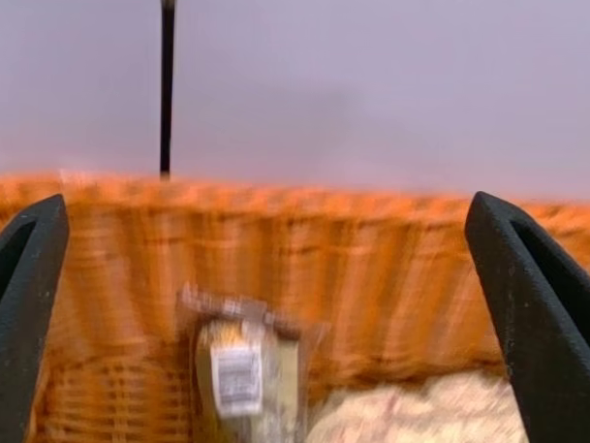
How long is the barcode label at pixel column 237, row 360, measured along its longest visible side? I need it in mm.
Estimated 24 mm.
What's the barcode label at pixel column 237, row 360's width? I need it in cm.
roughly 1.6 cm
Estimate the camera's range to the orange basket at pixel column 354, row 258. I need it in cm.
Around 23.4 cm.
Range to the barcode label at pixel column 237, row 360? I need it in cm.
22.0 cm.
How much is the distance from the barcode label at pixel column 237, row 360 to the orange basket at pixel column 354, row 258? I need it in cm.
~5.8 cm
